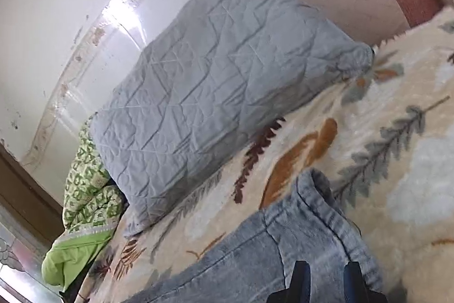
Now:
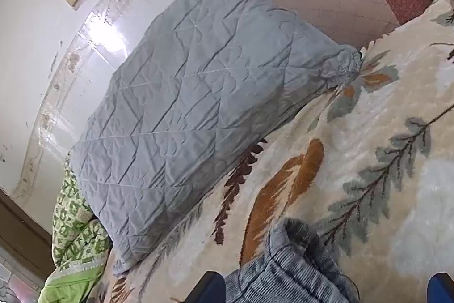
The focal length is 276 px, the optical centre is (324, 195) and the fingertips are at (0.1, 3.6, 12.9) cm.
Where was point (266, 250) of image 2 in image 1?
[294, 189]
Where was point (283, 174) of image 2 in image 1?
[299, 146]
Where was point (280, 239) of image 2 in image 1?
[307, 181]
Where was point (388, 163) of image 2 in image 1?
[389, 139]
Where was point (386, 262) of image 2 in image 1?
[383, 212]
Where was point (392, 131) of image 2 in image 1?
[394, 116]
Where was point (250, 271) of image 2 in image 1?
[277, 207]
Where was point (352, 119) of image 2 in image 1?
[362, 105]
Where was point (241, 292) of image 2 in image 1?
[264, 227]
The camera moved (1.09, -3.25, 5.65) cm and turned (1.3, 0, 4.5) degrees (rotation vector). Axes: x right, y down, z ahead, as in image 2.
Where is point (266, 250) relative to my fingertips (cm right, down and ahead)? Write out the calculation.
In image 1: (294, 189)
Lens distortion: small
Without the rotation = (294, 189) rotated by (-1.3, 0, -4.5) degrees = (294, 198)
Shift in y = 198 − 250 = -52 px
Pixels from centre = 198 − 195 = 3 px
Depth = (focal length × move down − pixels from centre × move ahead) ÷ shift = (276 × (-3.25) − 3 × 5.65) ÷ (-52) = (-897 − 16.95) ÷ (-52) = -913.95 ÷ (-52) = 17.6 cm
Right of the camera = (x − centre x) × depth ÷ focal length = (266 − 324) × 17.6 ÷ 276 = -3.7 cm
Down from the camera = (y − centre y) × depth ÷ focal length = (250 − 195) × 17.6 ÷ 276 = 3.5 cm
From the fingertips = (right, down, depth) − fingertips = (-3.7, 3.5, 17.6) − (0.1, 3.6, 12.9) = (-3.8, -0.1, 4.7) cm
Between the fingers? no
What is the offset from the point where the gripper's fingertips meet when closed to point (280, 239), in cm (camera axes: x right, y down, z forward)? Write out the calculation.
In image 1: (307, 181)
Lens distortion: small
Without the rotation = (307, 181) rotated by (-1.3, 0, -4.5) degrees = (306, 189)
Shift in y = 189 − 239 = -50 px
Pixels from centre = 189 − 195 = -6 px
Depth = (focal length × move down − pixels from centre × move ahead) ÷ shift = (276 × (-3.25) − (-6) × 5.65) ÷ (-50) = (-897 − (-33.9)) ÷ (-50) = -863.1 ÷ (-50) = 17.3 cm
Right of the camera = (x − centre x) × depth ÷ focal length = (280 − 324) × 17.3 ÷ 276 = -2.8 cm
Down from the camera = (y − centre y) × depth ÷ focal length = (239 − 195) × 17.3 ÷ 276 = 2.8 cm
From the fingertips = (right, down, depth) − fingertips = (-2.8, 2.8, 17.3) − (0.1, 3.6, 12.9) = (-2.9, -0.8, 4.4) cm
Between the fingers? no
